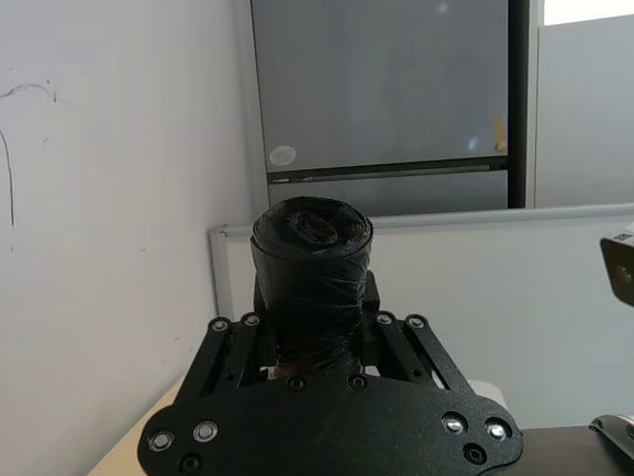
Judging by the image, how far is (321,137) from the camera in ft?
3.373

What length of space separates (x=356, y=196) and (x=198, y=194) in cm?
39.5

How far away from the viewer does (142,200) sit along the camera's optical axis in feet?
2.071

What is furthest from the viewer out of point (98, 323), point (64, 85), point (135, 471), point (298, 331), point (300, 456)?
point (98, 323)

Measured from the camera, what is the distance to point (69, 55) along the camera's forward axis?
49.8 centimetres

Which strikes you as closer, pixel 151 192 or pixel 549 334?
pixel 151 192

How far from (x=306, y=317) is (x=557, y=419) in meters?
0.825

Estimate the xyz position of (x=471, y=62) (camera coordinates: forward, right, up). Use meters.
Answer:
(0.960, 0.341, 0.387)

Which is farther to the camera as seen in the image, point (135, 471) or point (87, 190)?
point (87, 190)

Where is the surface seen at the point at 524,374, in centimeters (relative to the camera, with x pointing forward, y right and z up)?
(77.5, 37.3, -24.5)

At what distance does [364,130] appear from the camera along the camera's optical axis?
39.83 inches

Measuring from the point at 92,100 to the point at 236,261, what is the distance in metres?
0.378

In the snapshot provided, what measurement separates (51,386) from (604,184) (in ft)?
3.554

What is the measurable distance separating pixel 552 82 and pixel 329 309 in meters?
1.004

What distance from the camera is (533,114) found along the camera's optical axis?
0.953 m

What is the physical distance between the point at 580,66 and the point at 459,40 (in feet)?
0.845

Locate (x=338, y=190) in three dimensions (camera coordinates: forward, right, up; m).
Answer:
(1.041, 0.052, 0.112)

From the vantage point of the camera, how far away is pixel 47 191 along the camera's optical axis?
0.464 m

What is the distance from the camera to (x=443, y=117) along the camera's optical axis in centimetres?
98.5

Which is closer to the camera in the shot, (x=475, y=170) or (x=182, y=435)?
(x=182, y=435)

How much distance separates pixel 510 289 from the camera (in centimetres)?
75.7

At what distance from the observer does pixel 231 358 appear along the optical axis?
0.137 metres

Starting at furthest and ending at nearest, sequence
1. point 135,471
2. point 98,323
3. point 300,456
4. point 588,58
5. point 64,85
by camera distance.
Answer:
point 588,58
point 98,323
point 64,85
point 135,471
point 300,456
